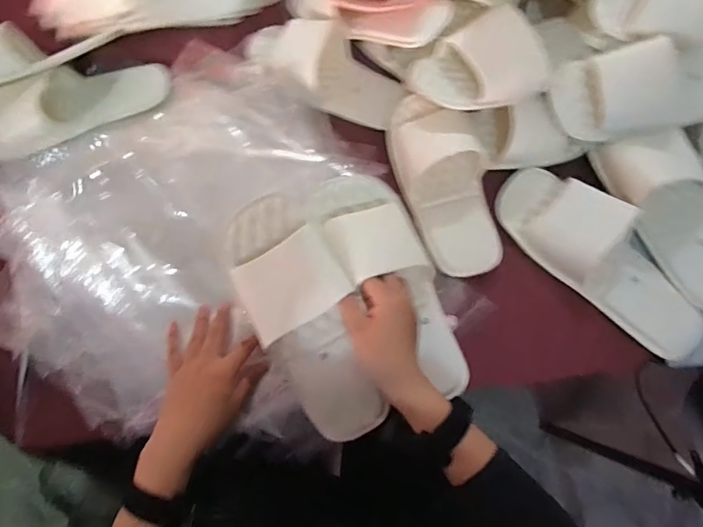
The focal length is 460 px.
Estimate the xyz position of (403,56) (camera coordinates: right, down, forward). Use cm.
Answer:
(7.0, -28.1, 63.0)

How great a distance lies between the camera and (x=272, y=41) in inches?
24.91

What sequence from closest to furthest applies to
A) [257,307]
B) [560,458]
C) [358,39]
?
1. [257,307]
2. [358,39]
3. [560,458]

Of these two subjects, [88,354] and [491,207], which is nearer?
[88,354]

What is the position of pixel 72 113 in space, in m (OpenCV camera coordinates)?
(-0.403, -0.216, 0.657)

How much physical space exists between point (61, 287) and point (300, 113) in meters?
0.357

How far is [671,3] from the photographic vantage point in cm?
53.9

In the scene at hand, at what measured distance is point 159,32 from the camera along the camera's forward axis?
66.4 cm

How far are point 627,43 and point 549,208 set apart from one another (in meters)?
0.215

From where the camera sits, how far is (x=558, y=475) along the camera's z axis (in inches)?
41.17

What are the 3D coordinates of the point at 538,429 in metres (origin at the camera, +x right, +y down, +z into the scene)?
(0.431, 0.383, 1.073)

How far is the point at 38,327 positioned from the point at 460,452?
1.553ft

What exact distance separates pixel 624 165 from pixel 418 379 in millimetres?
363

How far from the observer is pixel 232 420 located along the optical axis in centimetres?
47.9

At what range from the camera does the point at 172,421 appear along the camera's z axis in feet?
1.467

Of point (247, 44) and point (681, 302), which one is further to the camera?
point (247, 44)

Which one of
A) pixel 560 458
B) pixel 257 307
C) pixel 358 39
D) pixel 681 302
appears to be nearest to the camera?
pixel 257 307

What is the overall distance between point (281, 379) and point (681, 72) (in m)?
0.592

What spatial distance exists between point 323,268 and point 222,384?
158 millimetres

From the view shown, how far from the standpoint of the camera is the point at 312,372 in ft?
1.619

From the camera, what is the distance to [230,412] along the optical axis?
47.3 cm

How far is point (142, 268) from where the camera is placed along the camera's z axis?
20.87 inches

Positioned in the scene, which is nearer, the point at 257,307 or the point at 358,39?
the point at 257,307
